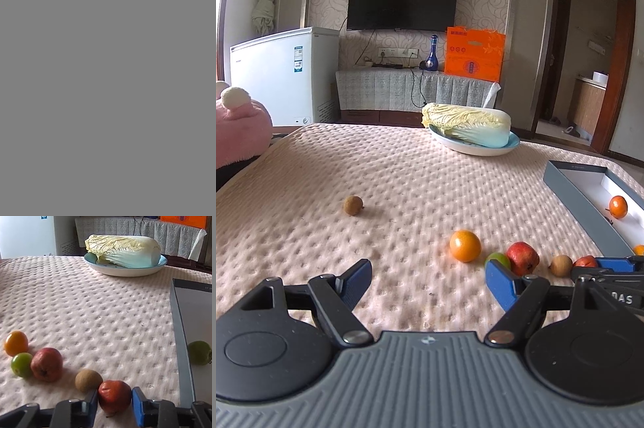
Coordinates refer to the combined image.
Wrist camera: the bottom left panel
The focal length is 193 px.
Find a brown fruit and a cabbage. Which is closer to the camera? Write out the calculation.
Brown fruit: at (88, 380), depth ≈ 17.3 cm
Cabbage: at (123, 250), depth ≈ 40.0 cm
Compare the depths: 17.3 < 40.0
Answer: brown fruit
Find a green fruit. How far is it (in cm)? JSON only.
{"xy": [200, 352], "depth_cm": 19.7}
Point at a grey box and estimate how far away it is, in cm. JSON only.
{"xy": [184, 351], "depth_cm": 17.7}
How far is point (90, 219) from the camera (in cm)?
157.0
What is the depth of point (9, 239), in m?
1.67
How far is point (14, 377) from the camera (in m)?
0.20
